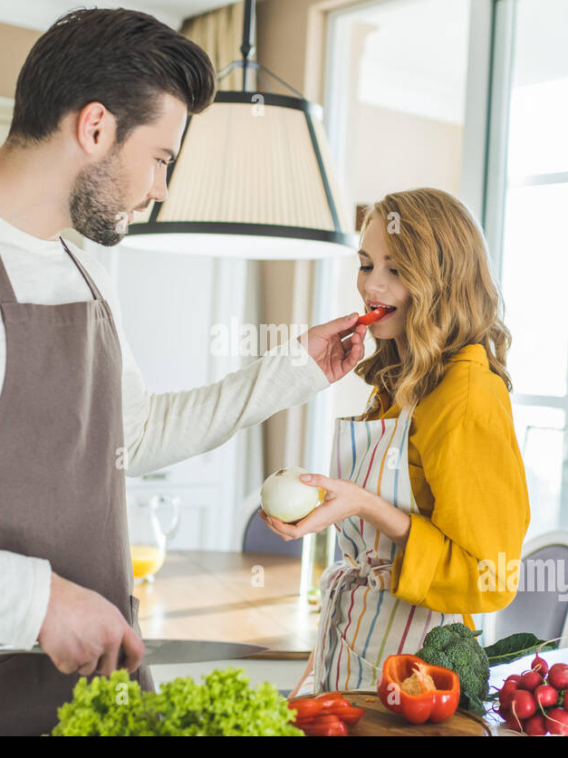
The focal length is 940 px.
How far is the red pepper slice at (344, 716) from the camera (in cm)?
113.5
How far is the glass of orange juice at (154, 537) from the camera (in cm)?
252.9
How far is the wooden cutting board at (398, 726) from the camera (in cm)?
116.7
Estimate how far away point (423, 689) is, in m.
1.177
